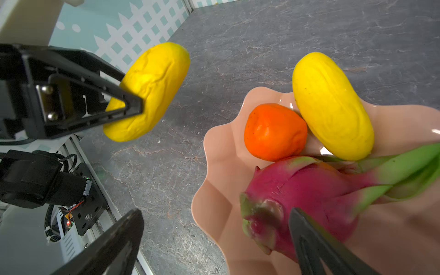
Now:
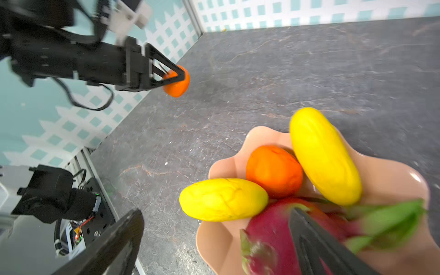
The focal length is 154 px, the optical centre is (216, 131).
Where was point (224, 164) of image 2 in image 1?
[220, 131]
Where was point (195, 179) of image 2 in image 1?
[190, 154]
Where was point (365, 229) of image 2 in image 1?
[380, 178]
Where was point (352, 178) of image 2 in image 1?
[365, 126]
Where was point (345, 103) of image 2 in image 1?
[350, 62]
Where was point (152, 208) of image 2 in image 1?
[146, 187]
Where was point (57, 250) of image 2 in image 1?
[48, 237]
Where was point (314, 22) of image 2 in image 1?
out of view
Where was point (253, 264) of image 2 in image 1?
[255, 224]
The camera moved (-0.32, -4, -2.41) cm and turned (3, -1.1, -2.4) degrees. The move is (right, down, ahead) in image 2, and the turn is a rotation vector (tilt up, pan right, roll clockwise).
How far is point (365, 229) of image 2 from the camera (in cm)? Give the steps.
Same point in image 1: (380, 178)
Lens distortion: small, but non-square pixels can throw off triangulation
Depth by eye ~ 15.6 cm
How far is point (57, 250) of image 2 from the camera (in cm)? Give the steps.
Same point in image 1: (48, 237)
Lens distortion: small, but non-square pixels can throw off triangulation
Depth by eye ~ 36.9 cm
